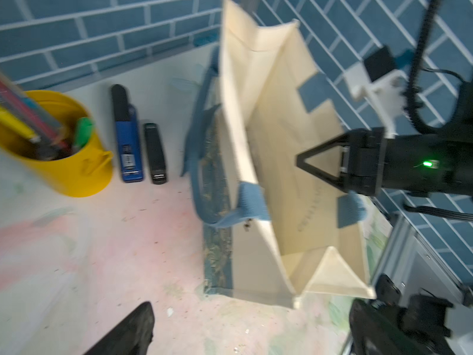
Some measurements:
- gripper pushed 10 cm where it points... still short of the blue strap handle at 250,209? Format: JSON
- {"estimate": false}
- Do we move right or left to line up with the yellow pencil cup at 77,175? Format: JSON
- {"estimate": "left"}
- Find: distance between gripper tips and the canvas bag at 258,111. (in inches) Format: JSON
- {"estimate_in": 12.7}
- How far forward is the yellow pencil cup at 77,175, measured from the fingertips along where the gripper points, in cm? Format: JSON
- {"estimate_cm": 18.4}
